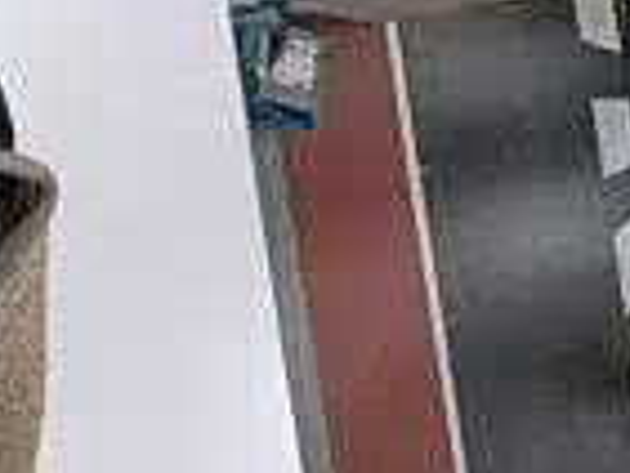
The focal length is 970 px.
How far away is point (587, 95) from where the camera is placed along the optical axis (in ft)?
20.834

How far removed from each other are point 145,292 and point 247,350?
8.5cm

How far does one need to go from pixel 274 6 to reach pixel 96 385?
125.6 cm

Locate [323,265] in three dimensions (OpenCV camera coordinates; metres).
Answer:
(0.024, 0.069, 2.459)

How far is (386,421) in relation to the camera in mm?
2702

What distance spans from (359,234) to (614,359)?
149.58 inches

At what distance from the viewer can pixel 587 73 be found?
6453 millimetres

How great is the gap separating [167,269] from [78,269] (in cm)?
5.9

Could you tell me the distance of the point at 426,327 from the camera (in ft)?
10.117

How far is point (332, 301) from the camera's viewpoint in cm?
248.9

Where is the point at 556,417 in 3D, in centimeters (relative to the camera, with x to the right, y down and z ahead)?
(111.1, 82.5, 449.5)

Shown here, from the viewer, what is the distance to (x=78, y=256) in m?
0.390

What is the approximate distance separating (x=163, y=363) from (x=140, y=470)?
47mm

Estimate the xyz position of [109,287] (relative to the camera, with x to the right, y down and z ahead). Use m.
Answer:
(-0.085, 0.021, 0.405)

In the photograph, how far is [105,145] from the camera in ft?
1.350

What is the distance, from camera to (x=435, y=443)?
3.044 m

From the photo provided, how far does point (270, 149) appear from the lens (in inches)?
89.13
